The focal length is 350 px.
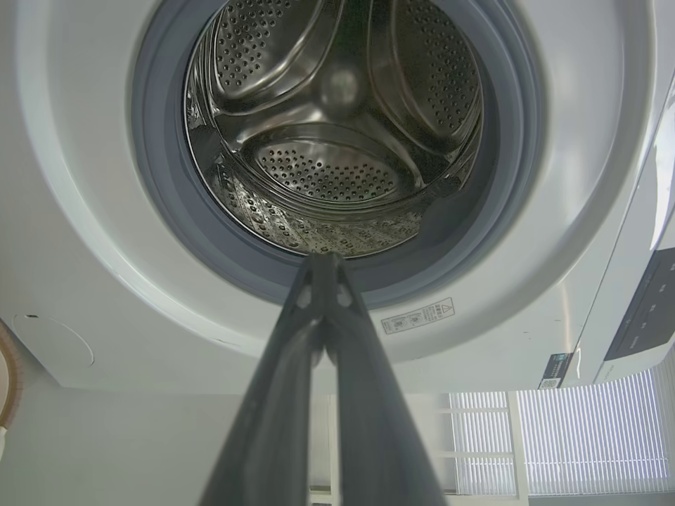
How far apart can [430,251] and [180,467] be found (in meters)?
0.863

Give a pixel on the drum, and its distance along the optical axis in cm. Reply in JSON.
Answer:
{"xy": [332, 140], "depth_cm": 67.7}

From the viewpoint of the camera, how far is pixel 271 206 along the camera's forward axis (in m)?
0.721

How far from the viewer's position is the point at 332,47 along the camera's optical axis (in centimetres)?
57.8

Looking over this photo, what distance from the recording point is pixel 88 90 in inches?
10.91

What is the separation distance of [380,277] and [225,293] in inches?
7.00

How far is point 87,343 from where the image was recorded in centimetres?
44.2

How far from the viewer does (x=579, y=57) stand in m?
0.244

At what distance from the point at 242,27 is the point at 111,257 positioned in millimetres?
456

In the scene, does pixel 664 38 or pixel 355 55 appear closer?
pixel 664 38

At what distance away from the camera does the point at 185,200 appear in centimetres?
34.5

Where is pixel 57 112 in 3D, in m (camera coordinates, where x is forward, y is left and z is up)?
(0.287, 0.245, 0.123)

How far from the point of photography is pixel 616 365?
0.406 meters

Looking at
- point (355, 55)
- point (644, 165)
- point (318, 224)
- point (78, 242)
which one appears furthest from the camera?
point (318, 224)

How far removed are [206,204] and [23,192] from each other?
16.8cm

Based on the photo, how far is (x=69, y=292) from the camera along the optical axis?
0.388m

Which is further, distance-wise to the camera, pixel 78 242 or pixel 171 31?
pixel 78 242

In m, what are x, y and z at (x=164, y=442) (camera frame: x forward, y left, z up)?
(0.795, 0.401, -0.439)
